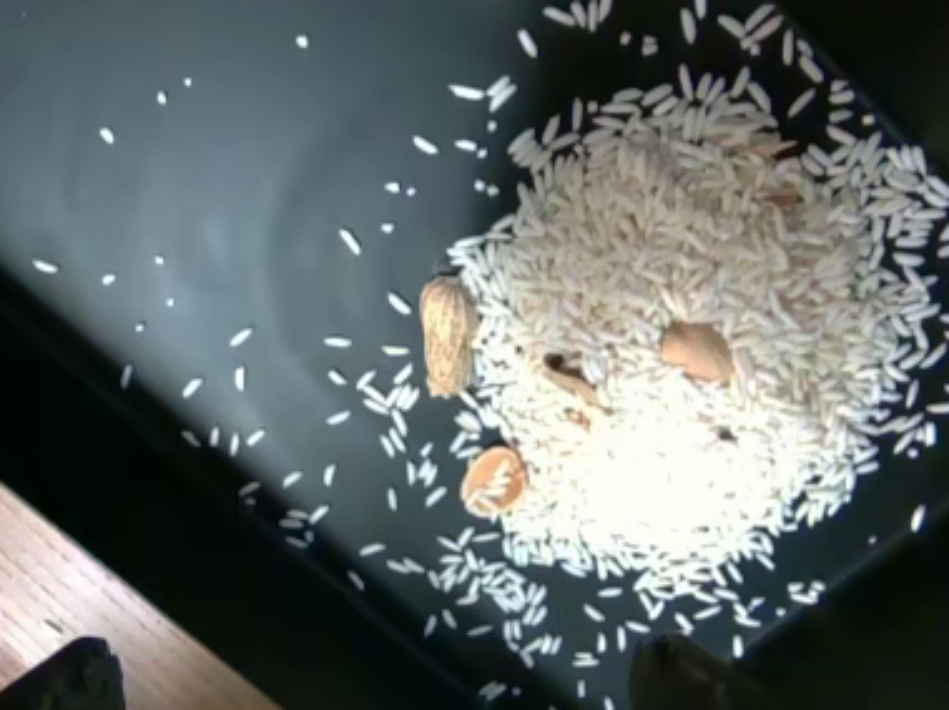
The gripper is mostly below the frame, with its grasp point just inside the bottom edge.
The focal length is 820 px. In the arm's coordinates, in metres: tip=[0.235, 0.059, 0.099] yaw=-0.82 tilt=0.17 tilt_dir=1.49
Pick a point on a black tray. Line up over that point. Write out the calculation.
Black tray: at (920, 641)
Going straight down, the gripper lands at: (419, 388)
Gap right in the picture: about 0.116 m
Gap up in the picture: about -0.048 m
Picture right, in the arm's axes = (cos(yaw), sin(yaw)) = (cos(-0.82), sin(-0.82)) = (0.682, -0.731)
Picture up, in the arm's axes = (-sin(yaw), cos(yaw)) = (0.731, 0.682)
Move = gap right * picture right + gap up * picture up = 0.116 * (0.682, -0.731) + (-0.048) * (0.731, 0.682) = (0.044, -0.118) m
Target = tip + move = (0.235, 0.059) + (0.044, -0.118) = (0.279, -0.059) m
Length of the move = sqrt(0.044^2 + (-0.118)^2) = 0.126 m
Lined up before the move (within 0.02 m)? 0.126 >= 0.02, so no
